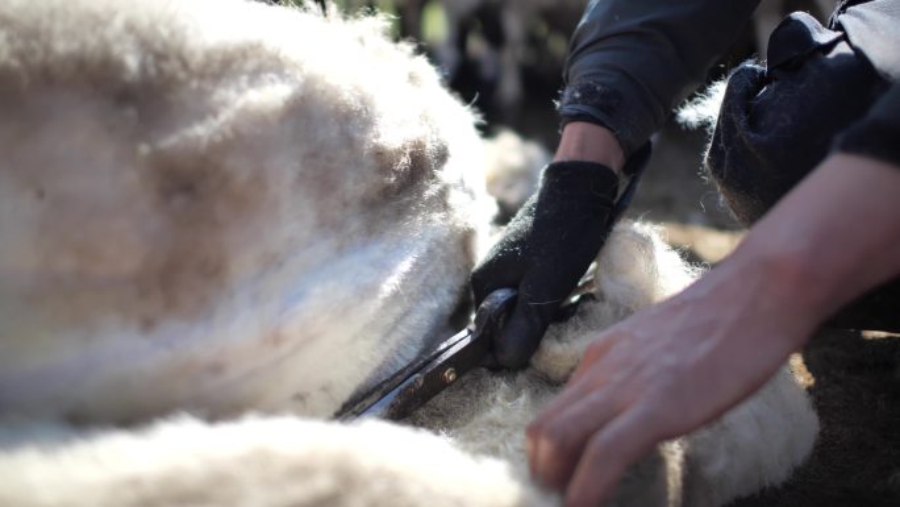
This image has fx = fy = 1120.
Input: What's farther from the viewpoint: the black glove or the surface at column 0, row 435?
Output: The black glove.
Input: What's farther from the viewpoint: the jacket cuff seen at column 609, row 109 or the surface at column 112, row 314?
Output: The jacket cuff seen at column 609, row 109.
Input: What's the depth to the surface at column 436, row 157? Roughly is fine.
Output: 90 cm.
